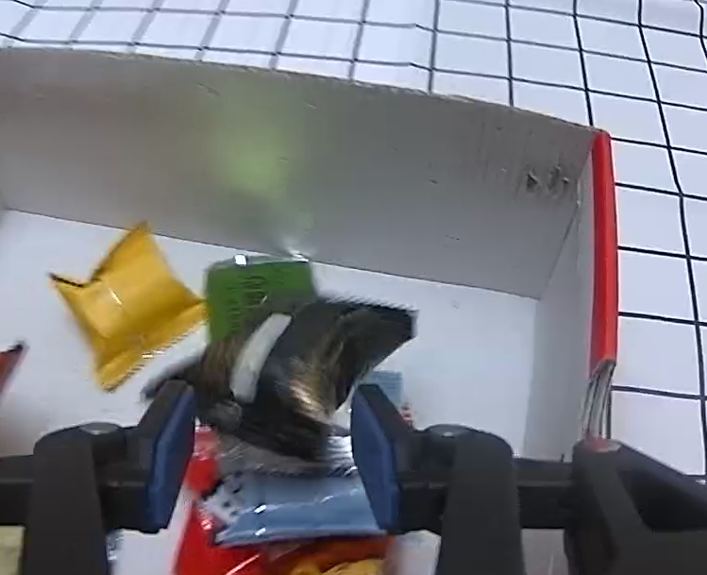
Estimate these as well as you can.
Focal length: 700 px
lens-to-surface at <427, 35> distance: 422 mm.
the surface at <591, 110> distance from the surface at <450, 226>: 161 mm.
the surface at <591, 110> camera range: 387 mm.
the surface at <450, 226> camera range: 286 mm.
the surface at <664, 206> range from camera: 349 mm.
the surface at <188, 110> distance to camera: 263 mm.
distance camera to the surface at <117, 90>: 261 mm.
